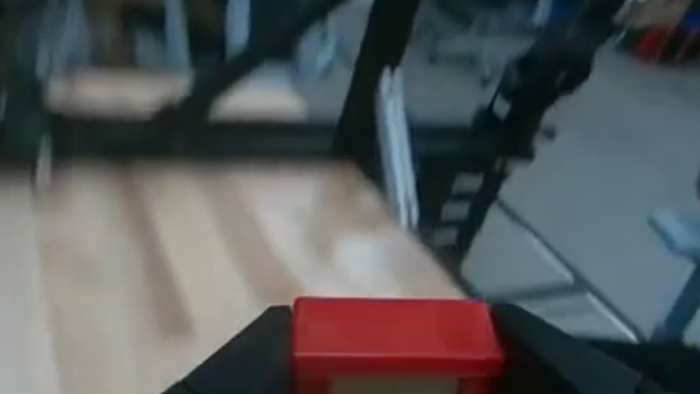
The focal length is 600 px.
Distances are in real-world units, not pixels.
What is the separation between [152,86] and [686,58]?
4799mm

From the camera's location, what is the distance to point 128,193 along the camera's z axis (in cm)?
50.5

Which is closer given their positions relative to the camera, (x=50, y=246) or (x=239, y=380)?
(x=239, y=380)

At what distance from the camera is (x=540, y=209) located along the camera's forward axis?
221.2 cm

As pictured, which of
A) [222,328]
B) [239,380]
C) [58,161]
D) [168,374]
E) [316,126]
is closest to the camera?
[239,380]

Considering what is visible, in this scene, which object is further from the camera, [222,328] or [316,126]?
[316,126]

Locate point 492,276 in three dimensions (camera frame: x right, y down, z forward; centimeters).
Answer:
(42.5, 23.9, 178.6)

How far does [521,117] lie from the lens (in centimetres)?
74.2

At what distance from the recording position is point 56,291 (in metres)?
0.39

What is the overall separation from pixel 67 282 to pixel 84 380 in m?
0.09

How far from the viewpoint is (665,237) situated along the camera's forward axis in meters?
0.82

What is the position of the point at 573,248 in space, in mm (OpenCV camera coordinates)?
(758, 177, 2032)

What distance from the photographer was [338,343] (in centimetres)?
9.3

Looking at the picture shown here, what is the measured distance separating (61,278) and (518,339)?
0.39 metres

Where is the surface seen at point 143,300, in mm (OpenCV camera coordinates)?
(-142, 71, 405)

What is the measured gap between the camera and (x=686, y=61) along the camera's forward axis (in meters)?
4.55

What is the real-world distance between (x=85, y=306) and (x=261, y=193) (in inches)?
8.32

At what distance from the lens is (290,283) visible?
0.46 m

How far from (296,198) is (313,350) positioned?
0.48 metres

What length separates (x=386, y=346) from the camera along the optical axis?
0.09m

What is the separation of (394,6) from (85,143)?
0.30 metres

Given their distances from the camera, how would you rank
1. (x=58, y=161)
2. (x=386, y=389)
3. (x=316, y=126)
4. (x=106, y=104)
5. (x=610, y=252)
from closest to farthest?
(x=386, y=389)
(x=58, y=161)
(x=106, y=104)
(x=316, y=126)
(x=610, y=252)

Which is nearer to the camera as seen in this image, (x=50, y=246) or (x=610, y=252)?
(x=50, y=246)
